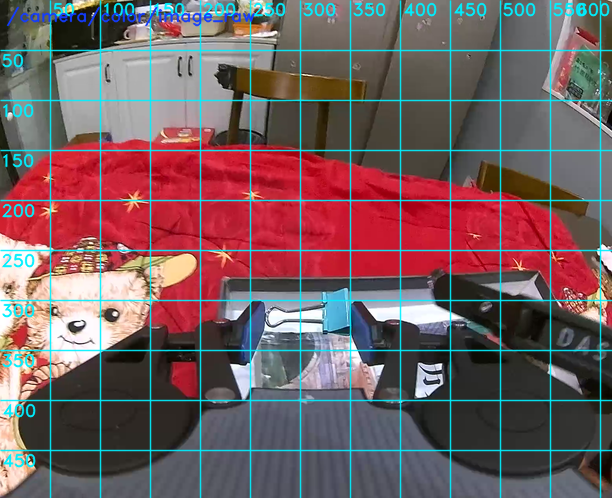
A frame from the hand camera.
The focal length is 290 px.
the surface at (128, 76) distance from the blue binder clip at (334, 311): 172.0 centimeters
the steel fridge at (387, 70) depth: 102.5 centimeters
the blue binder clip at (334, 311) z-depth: 15.6 centimeters
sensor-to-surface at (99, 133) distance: 139.7 centimeters
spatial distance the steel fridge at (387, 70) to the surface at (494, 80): 55.4 centimeters
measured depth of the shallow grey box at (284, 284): 20.3 centimeters
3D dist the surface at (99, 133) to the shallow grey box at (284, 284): 189.7 centimeters
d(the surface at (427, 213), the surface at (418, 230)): 4.0 centimeters
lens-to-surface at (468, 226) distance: 35.1 centimeters
